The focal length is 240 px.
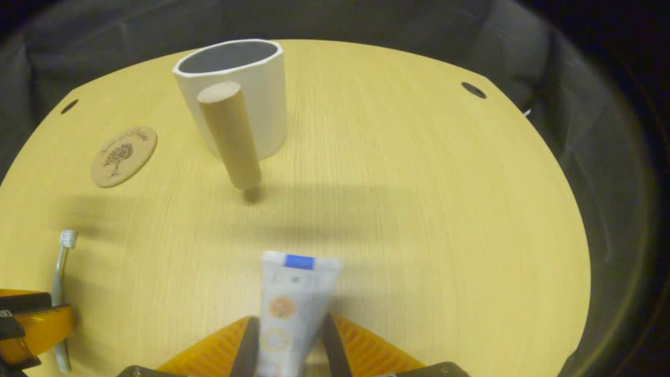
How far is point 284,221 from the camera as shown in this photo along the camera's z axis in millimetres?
164

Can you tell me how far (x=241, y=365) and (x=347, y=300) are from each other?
8.5 centimetres

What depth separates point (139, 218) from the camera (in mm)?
144

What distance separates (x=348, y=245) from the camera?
161 mm

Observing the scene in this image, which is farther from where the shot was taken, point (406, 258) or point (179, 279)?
point (406, 258)

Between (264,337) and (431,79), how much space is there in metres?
0.438

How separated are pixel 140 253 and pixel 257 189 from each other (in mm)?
111

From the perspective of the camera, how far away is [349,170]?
0.646 ft

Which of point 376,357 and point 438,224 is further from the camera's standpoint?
point 438,224

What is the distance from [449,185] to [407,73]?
242 mm

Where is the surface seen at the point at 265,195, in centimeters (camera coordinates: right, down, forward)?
(-5.2, 0.6, 17.3)

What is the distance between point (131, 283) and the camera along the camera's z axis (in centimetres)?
11.4

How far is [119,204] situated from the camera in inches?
5.80

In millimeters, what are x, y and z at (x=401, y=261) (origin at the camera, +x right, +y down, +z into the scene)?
(49, 57, 159)

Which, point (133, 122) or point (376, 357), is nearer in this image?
point (376, 357)

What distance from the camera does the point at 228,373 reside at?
59 mm

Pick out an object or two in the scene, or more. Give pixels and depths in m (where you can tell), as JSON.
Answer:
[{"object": "wooden peg handle", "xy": [230, 134], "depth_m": 0.110}, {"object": "white cup", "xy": [266, 104], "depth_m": 0.152}, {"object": "white toothpaste tube", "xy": [293, 282]}, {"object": "toothbrush", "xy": [59, 277]}]

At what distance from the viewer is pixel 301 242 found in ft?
0.513
